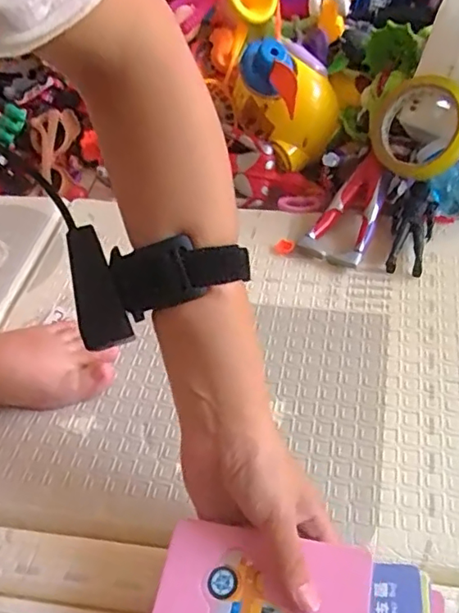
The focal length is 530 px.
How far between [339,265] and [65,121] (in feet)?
1.42

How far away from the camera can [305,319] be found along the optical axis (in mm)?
503

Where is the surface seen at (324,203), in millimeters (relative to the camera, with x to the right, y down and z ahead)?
(116, -116, 622)

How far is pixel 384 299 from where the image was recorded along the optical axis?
1.650ft

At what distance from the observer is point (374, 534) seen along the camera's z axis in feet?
1.18

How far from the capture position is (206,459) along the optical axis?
313 millimetres

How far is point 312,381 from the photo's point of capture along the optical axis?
1.489ft

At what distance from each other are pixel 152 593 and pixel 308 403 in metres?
0.18

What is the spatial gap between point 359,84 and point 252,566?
53.5 centimetres

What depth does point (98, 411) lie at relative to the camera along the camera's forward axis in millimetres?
469

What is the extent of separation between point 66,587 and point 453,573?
26.8cm

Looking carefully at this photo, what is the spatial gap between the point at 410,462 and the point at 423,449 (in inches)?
0.63

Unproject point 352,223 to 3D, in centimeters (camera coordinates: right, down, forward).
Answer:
(14.2, -8.8, 58.7)

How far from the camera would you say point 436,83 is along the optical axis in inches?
20.15

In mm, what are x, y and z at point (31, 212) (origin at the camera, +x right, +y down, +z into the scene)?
(-220, -104, 664)

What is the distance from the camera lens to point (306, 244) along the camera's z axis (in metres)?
0.56

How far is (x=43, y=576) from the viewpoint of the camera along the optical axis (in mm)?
380
